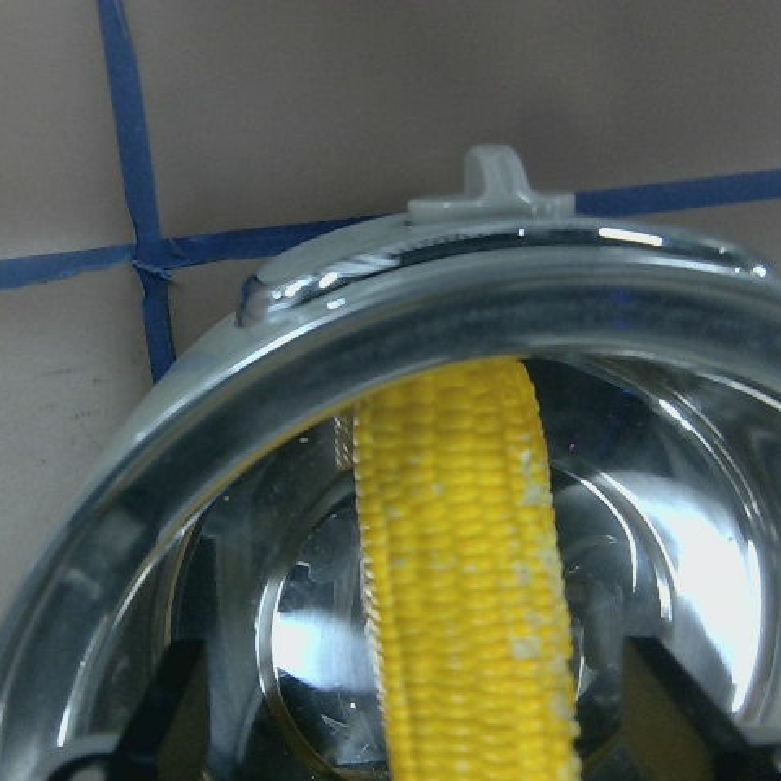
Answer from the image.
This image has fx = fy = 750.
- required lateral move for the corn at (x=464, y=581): right
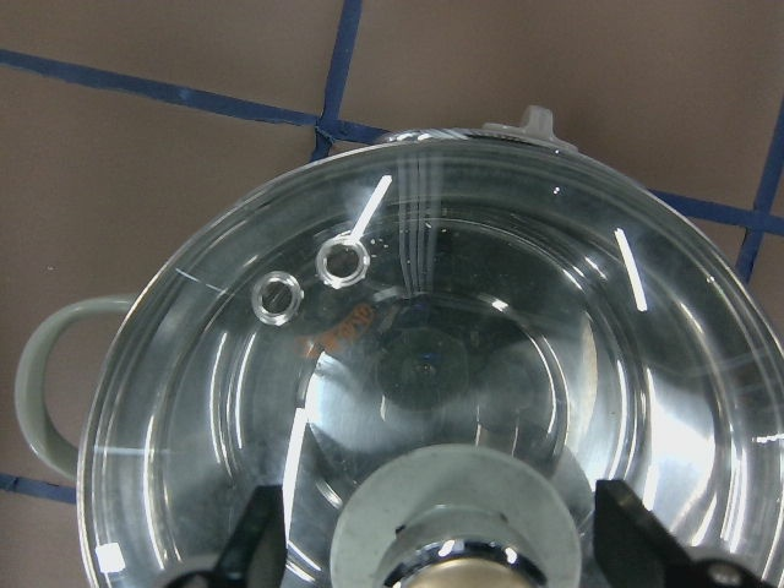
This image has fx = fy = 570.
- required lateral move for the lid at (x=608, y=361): right
